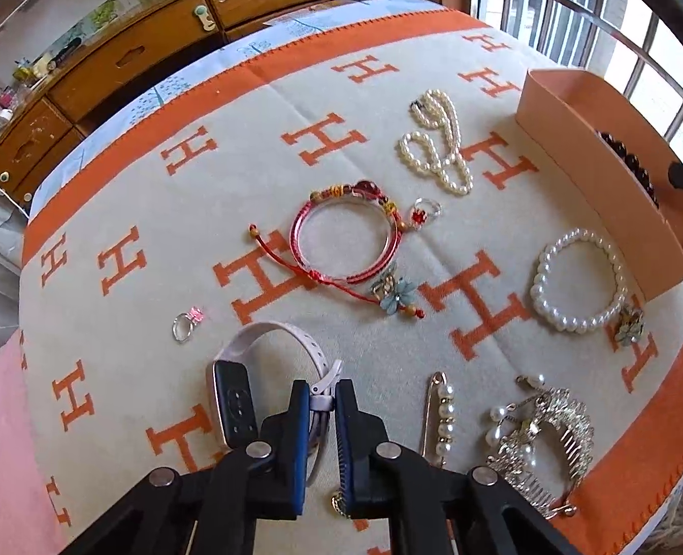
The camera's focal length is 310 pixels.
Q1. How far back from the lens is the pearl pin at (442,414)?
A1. 5.1 in.

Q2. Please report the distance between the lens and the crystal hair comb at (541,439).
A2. 4.7 in.

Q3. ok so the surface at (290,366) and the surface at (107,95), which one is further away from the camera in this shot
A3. The surface at (107,95).

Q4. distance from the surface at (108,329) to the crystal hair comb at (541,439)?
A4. 10.7 in.

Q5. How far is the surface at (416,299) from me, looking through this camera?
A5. 6.1 in.

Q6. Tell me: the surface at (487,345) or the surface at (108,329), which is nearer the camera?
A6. The surface at (487,345).

